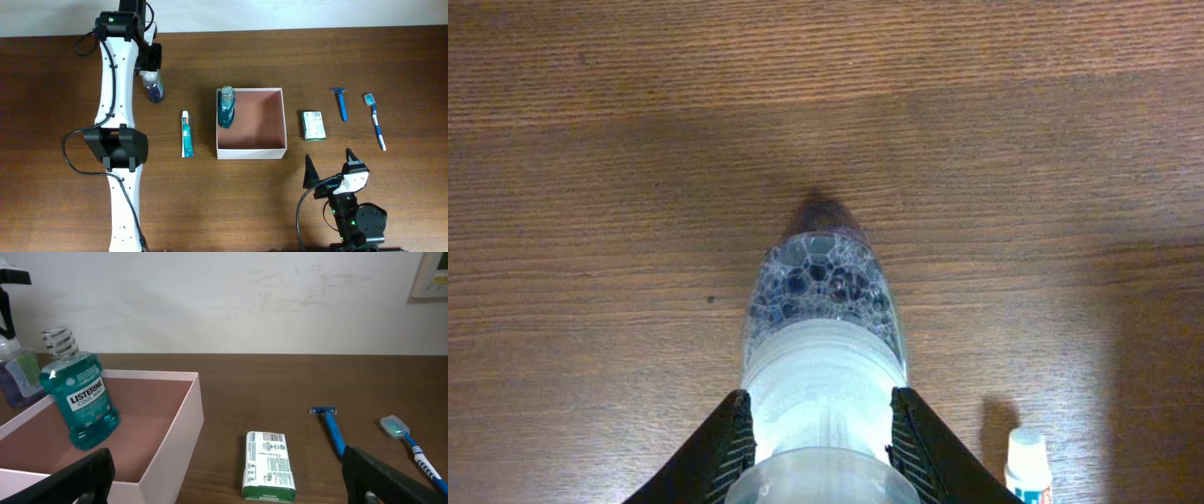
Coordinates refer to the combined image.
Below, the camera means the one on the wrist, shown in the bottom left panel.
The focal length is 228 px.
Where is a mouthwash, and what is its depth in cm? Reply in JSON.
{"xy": [79, 403], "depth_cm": 30.0}
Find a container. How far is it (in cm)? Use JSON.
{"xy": [177, 437], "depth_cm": 26.2}
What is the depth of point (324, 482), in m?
0.272
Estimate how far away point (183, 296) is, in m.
0.577
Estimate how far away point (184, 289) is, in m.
0.567
